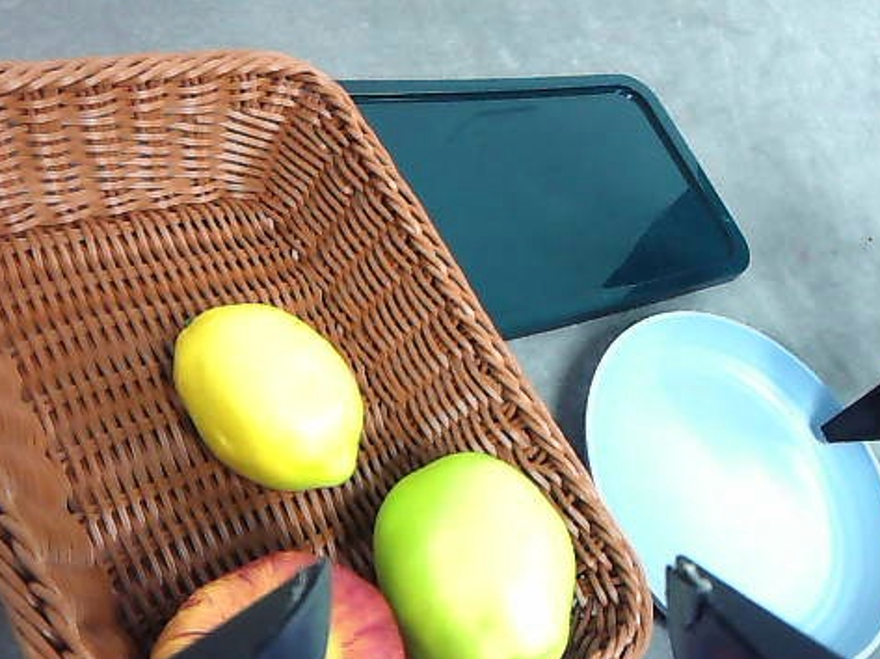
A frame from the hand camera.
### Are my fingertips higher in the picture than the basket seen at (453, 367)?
no

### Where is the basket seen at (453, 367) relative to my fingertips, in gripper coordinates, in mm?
left 20, down 33 and forward 223

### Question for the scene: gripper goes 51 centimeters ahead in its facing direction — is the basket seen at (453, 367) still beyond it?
no

